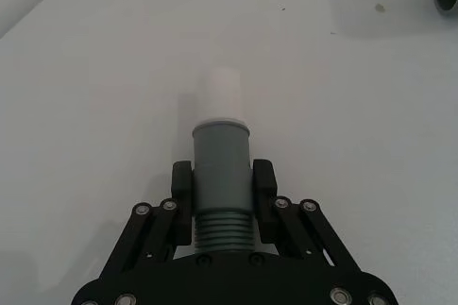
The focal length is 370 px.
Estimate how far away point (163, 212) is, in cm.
14.8
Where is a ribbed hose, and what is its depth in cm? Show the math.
Position in the image: (221, 230)
Opposite edges: (195, 231), (253, 231)
Span in the image = 253 - 195 = 58 px
Real span ~ 2.4 cm
Distance = focal length * real span / span in the image = 370 * 2.4 / 58 = 15.3 cm
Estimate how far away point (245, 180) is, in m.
0.160
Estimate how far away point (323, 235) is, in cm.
14.1
